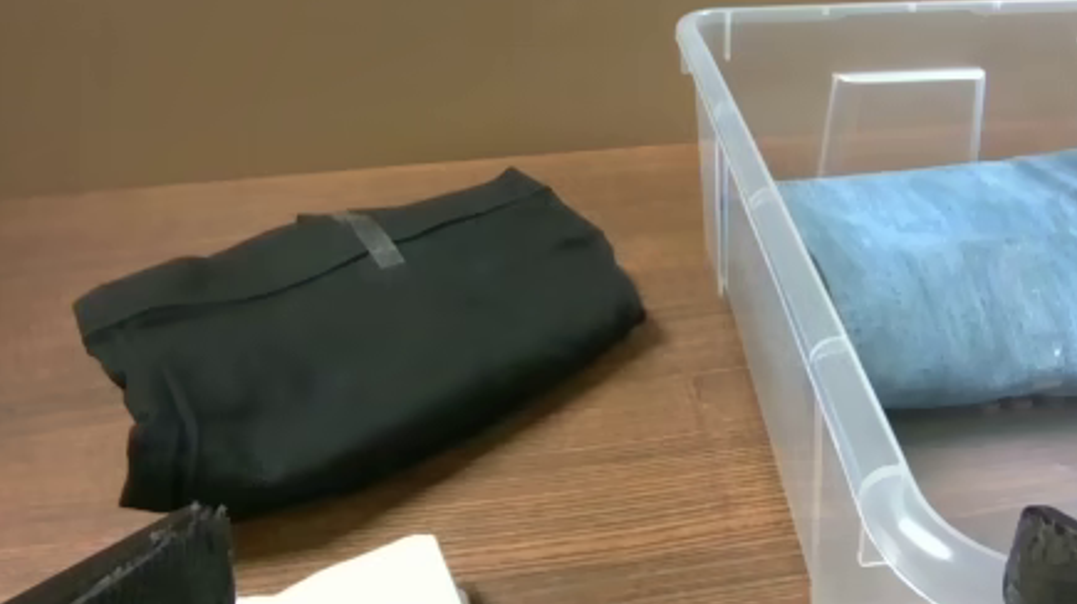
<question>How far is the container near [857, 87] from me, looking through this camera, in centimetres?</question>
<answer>Its depth is about 47 centimetres.</answer>
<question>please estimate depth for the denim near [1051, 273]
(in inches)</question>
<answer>Maybe 14 inches.</answer>
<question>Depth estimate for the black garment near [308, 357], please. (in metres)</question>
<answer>Roughly 0.34 metres.</answer>
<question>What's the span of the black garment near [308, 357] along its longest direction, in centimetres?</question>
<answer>Approximately 22 centimetres.</answer>
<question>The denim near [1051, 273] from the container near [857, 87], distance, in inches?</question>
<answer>approx 7 inches</answer>
